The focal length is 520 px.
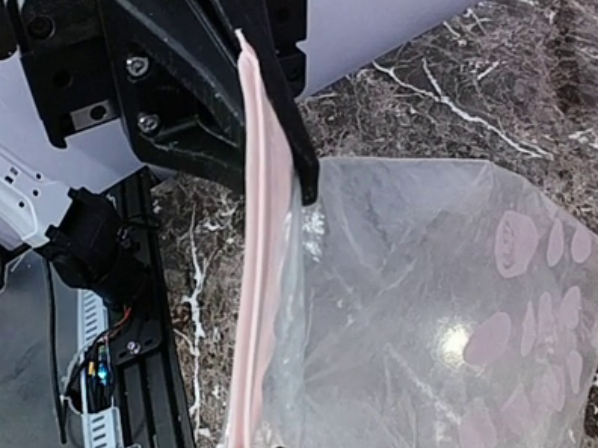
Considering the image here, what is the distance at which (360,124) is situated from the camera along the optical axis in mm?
604

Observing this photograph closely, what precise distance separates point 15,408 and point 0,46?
0.493 meters

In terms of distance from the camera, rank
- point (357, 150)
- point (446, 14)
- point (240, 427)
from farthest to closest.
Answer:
1. point (446, 14)
2. point (357, 150)
3. point (240, 427)

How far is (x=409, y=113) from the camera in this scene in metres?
0.582

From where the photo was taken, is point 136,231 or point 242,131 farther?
point 136,231

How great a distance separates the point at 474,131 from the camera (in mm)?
528

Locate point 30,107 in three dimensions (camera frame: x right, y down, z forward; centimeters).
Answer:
(-35.1, -15.3, 60.5)

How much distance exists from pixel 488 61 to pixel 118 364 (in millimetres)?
552

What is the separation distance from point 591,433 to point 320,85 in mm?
552

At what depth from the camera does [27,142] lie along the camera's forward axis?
2.081ft

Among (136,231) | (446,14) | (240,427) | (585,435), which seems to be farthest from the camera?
(446,14)

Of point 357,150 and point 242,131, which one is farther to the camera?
point 357,150

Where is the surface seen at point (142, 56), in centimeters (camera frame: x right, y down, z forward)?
(-4.3, -4.7, 13.6)

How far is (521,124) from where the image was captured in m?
0.508

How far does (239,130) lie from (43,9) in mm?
69

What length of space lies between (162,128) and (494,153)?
0.424 metres

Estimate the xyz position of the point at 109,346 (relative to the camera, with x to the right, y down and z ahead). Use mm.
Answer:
(-209, 139, 541)

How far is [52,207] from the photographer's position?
1.494 ft

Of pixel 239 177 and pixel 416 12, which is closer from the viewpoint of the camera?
pixel 239 177

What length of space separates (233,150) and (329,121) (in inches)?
19.78

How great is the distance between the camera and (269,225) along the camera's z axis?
0.331 feet

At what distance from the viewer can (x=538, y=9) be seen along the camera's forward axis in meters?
0.599

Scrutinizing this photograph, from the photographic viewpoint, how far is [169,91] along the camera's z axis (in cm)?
14.9
